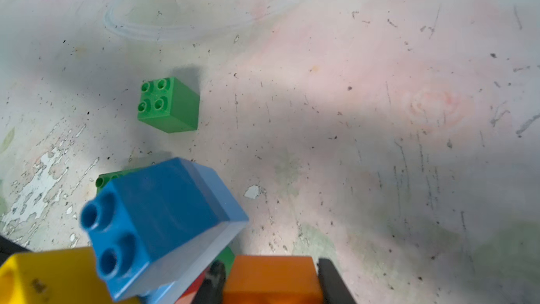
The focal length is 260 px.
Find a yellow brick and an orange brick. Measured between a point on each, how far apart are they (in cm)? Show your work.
Yellow brick: at (44, 303), depth ~ 7.5 cm
Orange brick: at (273, 301), depth ~ 7.3 cm
Gap in the image plane ~ 6.5 cm
Depth gap = 7.5 - 7.3 = 0.2 cm
Straight-line distance = sqrt(gap in the image plane**2 + depth gap**2) = sqrt(6.5**2 + 0.2**2) = 6.5 cm
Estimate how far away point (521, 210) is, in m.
0.154
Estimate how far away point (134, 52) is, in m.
0.302
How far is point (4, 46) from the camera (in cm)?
40.1
